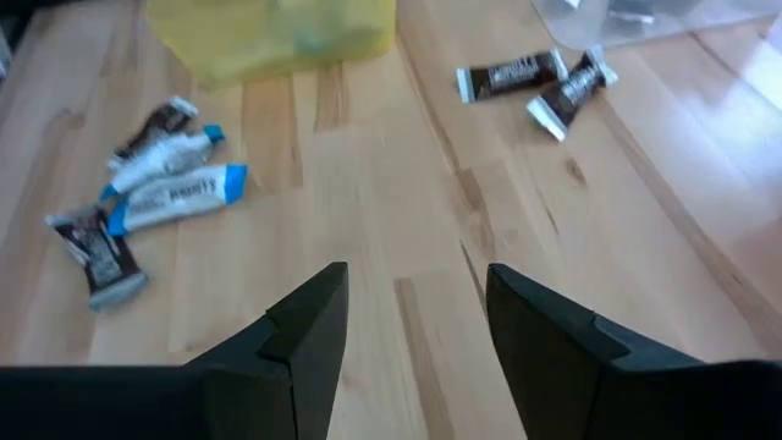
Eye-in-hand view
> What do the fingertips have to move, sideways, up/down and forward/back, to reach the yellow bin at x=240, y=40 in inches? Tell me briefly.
About 4.9 in left, 3.0 in up and 9.1 in forward.
